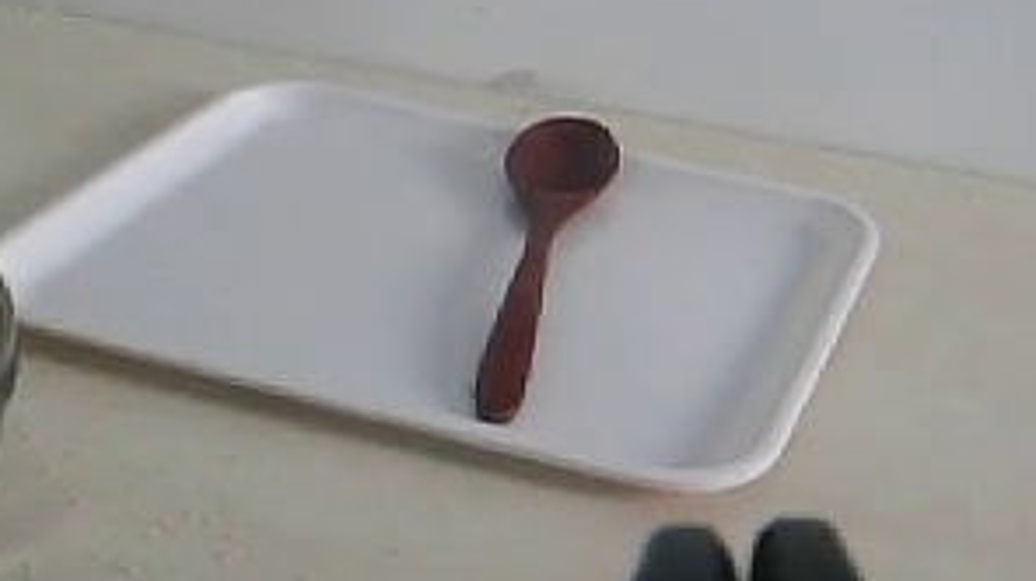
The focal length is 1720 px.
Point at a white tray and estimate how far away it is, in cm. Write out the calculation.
Position in the image: (316, 239)
Edges: (73, 189), (823, 362)
Apparent span = sqrt((823 - 73)^2 + (362 - 189)^2) = 770 px
True span ≈ 26.4 cm
Depth = focal length * true span / apparent span = 1720 * 26.4 / 770 = 59.0 cm
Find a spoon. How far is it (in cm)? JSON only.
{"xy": [565, 162], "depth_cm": 64.7}
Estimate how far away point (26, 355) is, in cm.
51.8
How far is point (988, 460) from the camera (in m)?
0.52
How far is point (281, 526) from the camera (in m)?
0.46
